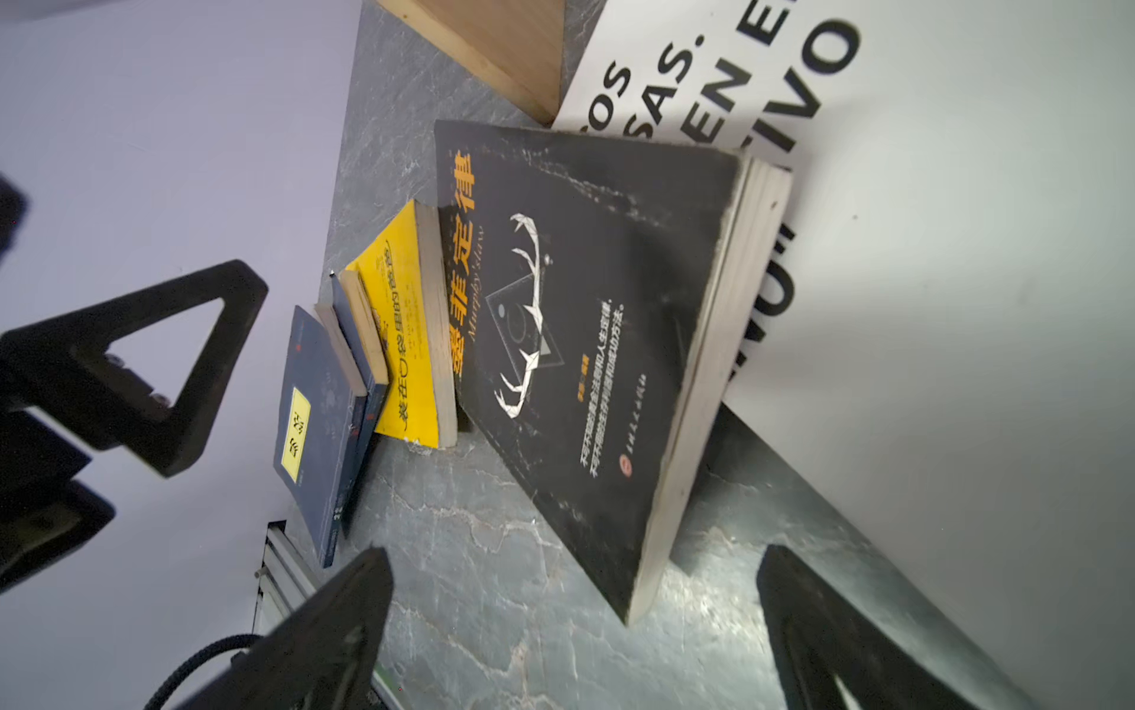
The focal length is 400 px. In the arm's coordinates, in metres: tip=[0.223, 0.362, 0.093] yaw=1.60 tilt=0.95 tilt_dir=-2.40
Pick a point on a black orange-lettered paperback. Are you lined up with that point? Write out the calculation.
Black orange-lettered paperback: at (590, 320)
Spot straight below the gripper: (654, 536)
Offset right in the picture ≈ -0.012 m
Offset up in the picture ≈ 0.063 m
Picture right, in the arm's axes = (cos(yaw), sin(yaw)) = (cos(1.60), sin(1.60)) = (-0.029, 1.000)
Picture up, in the arm's axes = (-sin(yaw), cos(yaw)) = (-1.000, -0.029)
Move = offset right × picture right + offset up × picture up = -0.012 × (-0.029, 1.000) + 0.063 × (-1.000, -0.029) = (-0.063, -0.014) m
New position = tip + move = (0.223, 0.362) + (-0.063, -0.014) = (0.160, 0.348) m
Distance to move = √((-0.063)² + (-0.014)²) = 0.065 m
Lined up (within 0.02 m)? 0.065 ≥ 0.02, so no
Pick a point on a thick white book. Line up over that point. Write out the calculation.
Thick white book: at (952, 246)
Spot straight below the gripper: (654, 536)
Offset right in the picture ≈ 0.077 m
Offset up in the picture ≈ 0.067 m
Picture right, in the arm's axes = (cos(yaw), sin(yaw)) = (cos(1.60), sin(1.60)) = (-0.029, 1.000)
Picture up, in the arm's axes = (-sin(yaw), cos(yaw)) = (-1.000, -0.029)
Move = offset right × picture right + offset up × picture up = 0.077 × (-0.029, 1.000) + 0.067 × (-1.000, -0.029) = (-0.069, 0.075) m
New position = tip + move = (0.223, 0.362) + (-0.069, 0.075) = (0.154, 0.437) m
Distance to move = √((-0.069)² + 0.075²) = 0.102 m
Already lined up (within 0.02 m)? 0.102 ≥ 0.02, so no
